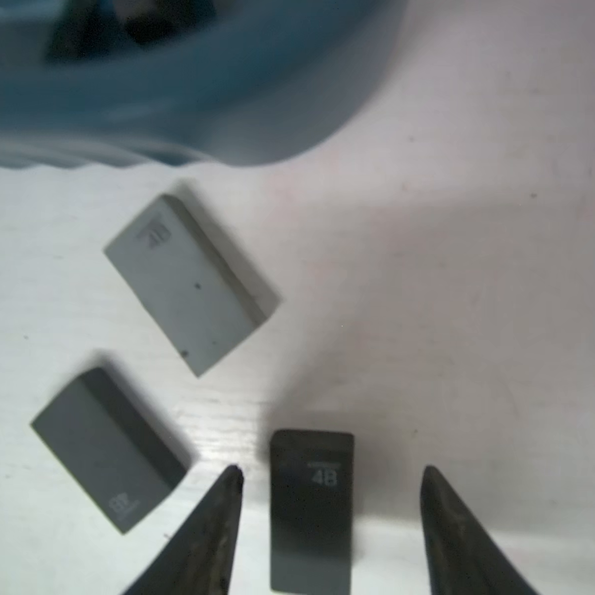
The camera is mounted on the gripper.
Quick one: gripper-relative move to the black eraser at column 311, row 457, all three components? Answer in a sentence.
Answer:
For the tool tip to get to the black eraser at column 311, row 457, move it 0.005m left, 0.005m up and 0.005m forward.
